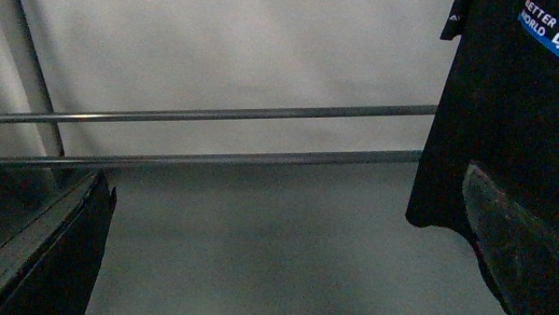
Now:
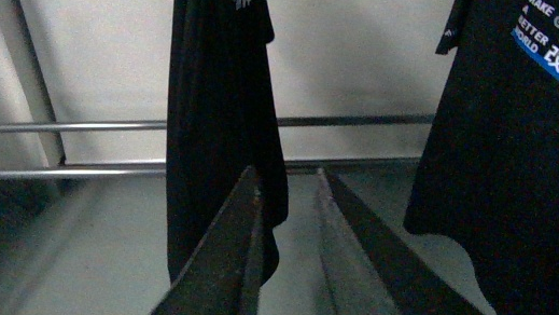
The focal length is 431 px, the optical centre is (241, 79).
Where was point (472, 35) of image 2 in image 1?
[477, 21]
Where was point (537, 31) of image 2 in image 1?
[545, 14]
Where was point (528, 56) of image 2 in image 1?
[535, 40]
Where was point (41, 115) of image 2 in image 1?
[40, 109]
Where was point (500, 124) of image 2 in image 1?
[505, 111]
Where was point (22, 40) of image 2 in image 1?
[21, 33]
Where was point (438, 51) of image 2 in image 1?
[443, 36]
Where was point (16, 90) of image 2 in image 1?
[15, 83]
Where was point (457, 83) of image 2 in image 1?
[461, 70]
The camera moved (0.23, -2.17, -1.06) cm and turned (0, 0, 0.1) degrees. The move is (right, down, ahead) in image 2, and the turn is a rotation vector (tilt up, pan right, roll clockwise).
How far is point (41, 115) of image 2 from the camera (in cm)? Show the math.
Match in image 1: (40, 109)
Lens distortion: small
With the camera's turn undone = (40, 109) rotated by (0, 0, -0.1) degrees = (40, 109)
Shift in y = 109 - 115 = -6 px, too small to triangulate
Depth: about 158.7 cm
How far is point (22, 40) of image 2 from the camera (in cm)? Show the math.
Match in image 1: (21, 33)
Lens distortion: small
With the camera's turn undone = (21, 33) rotated by (0, 0, -0.1) degrees = (21, 33)
Shift in y = 33 - 40 = -7 px, too small to triangulate
Depth: about 145.3 cm
